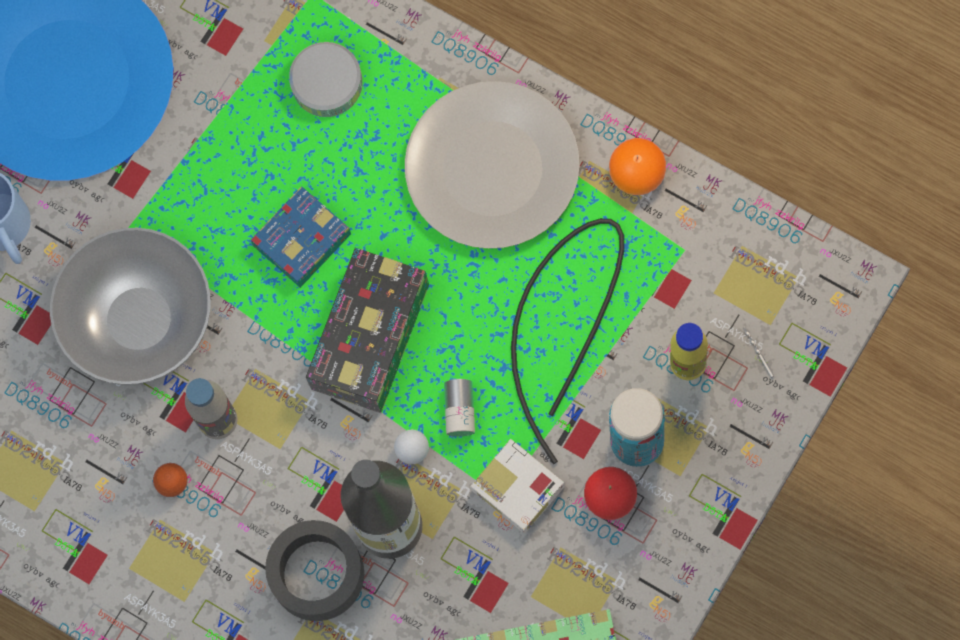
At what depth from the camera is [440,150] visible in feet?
11.56

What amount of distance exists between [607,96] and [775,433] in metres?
1.01

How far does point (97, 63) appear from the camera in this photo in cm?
357.9

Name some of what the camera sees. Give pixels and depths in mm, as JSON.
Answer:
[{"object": "bottle", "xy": [210, 408], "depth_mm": 3344}, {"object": "jar", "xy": [637, 427], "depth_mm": 3283}]

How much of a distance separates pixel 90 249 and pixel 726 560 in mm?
820

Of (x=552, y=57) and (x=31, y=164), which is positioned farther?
(x=552, y=57)

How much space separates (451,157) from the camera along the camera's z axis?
3.52 metres

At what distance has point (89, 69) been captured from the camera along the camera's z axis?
3.58 metres

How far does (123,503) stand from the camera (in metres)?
3.44

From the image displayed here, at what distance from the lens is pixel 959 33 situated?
430.6 centimetres

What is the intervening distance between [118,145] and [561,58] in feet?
3.20

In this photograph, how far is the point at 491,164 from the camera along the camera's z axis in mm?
3519

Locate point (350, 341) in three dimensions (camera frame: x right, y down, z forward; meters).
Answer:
(-0.148, 0.025, 3.413)

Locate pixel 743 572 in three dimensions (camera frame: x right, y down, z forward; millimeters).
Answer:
(365, 350, 4126)

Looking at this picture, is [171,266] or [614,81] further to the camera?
[614,81]

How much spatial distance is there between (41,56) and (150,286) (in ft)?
1.05

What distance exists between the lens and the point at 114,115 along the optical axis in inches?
140.19
